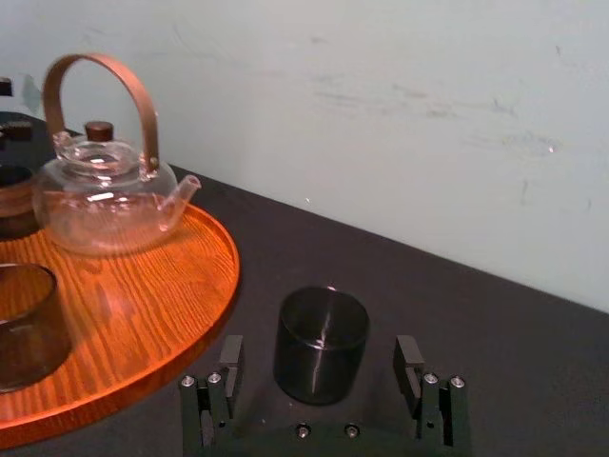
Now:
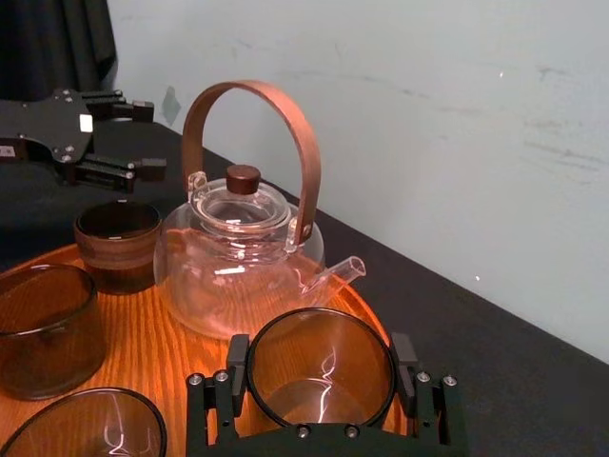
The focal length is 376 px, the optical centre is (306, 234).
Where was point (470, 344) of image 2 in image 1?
[297, 239]
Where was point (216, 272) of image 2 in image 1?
[89, 199]
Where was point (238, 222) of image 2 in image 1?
[101, 161]
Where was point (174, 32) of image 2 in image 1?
[20, 19]
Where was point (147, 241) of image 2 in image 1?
[24, 191]
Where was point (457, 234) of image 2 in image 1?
[288, 169]
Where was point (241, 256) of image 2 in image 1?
[107, 186]
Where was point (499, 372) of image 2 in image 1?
[314, 251]
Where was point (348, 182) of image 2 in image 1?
[205, 142]
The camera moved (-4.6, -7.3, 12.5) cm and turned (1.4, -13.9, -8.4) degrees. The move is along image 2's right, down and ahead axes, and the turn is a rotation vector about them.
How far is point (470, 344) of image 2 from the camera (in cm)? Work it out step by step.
Match in image 1: (297, 239)
Lens distortion: small
With the camera's turn undone = (297, 239) rotated by (-1.4, 13.9, 8.4) degrees = (388, 254)
Parallax in y = 254 - 344 = -90 px
Pixels from centre = 254 - 234 = 20 px
Depth = (focal length * move down - pixels from centre * move ahead) / parallax = (376 * (-7.3) - 20 * 12.5) / (-90) = (-2744.8 - 250) / (-90) = -2994.8 / (-90) = 33.3 cm
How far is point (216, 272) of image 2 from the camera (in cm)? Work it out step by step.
Match in image 1: (89, 199)
Lens distortion: small
With the camera's turn undone = (89, 199) rotated by (-1.4, 13.9, 8.4) degrees = (203, 189)
Parallax in y = 189 - 272 = -83 px
Pixels from centre = 189 - 234 = -45 px
Depth = (focal length * move down - pixels from centre * move ahead) / parallax = (376 * (-7.3) - (-45) * 12.5) / (-83) = (-2744.8 - (-562.5)) / (-83) = -2182.3 / (-83) = 26.3 cm
